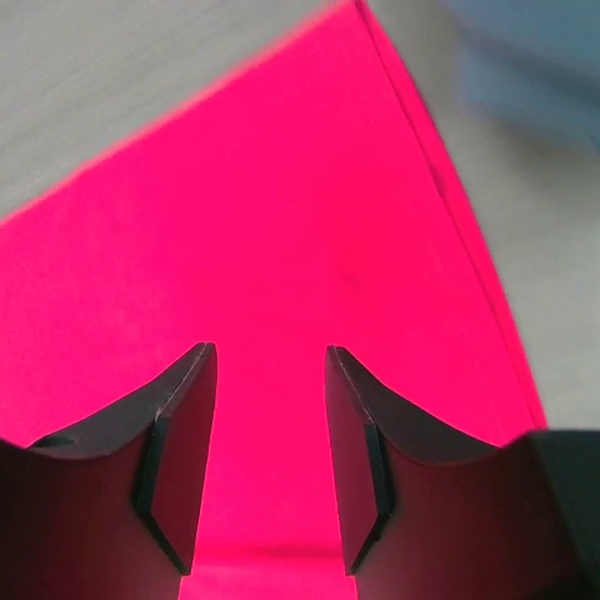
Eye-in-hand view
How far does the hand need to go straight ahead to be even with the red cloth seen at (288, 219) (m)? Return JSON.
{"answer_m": 0.124}
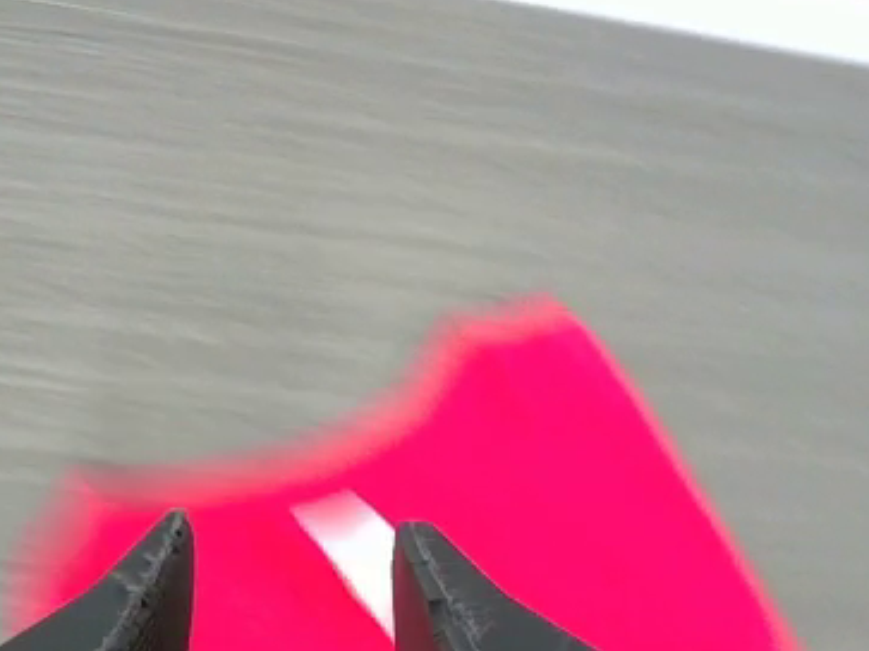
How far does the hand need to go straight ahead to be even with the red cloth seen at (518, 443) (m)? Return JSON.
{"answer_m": 0.129}
